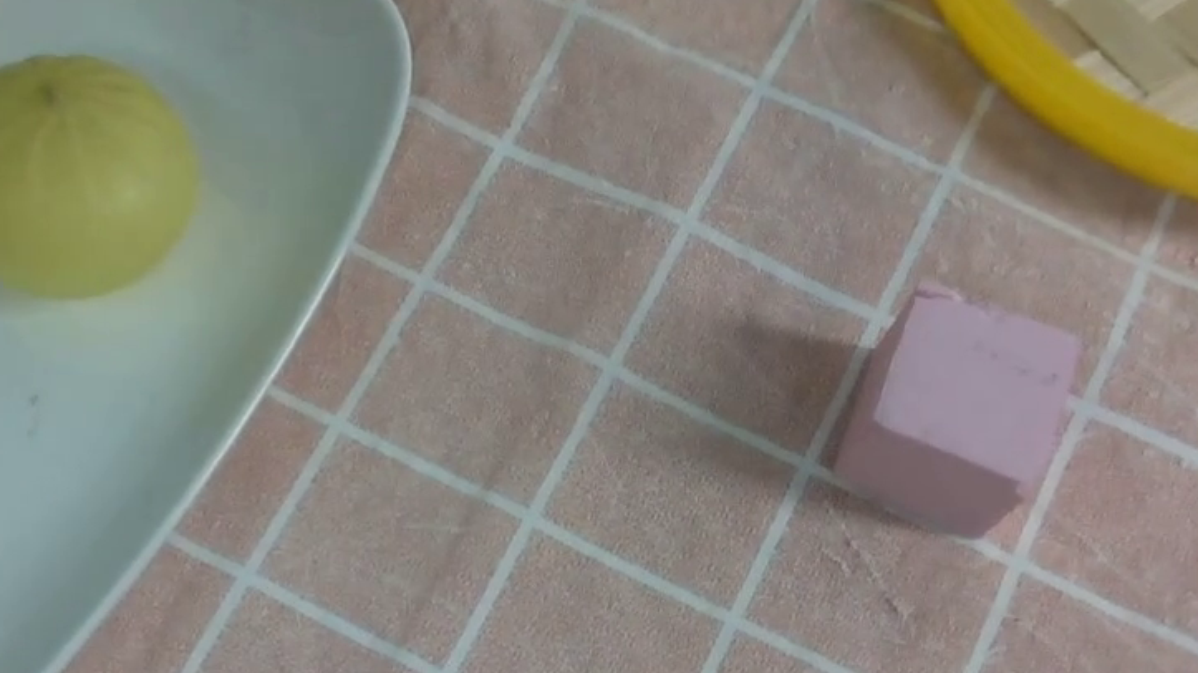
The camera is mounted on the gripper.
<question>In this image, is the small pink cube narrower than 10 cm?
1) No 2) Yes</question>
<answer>2</answer>
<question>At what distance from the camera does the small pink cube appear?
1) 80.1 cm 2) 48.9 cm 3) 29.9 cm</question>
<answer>3</answer>
